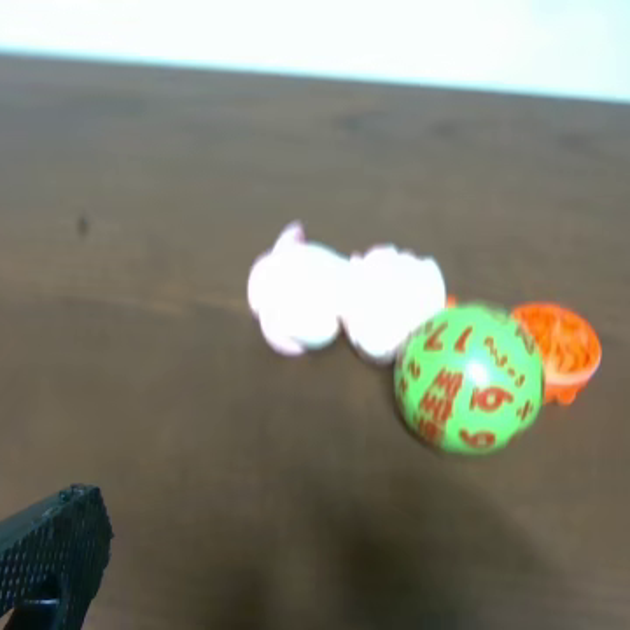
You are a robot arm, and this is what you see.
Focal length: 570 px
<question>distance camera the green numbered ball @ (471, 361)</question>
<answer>8.9 inches</answer>
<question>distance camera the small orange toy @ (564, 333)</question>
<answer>11.4 inches</answer>
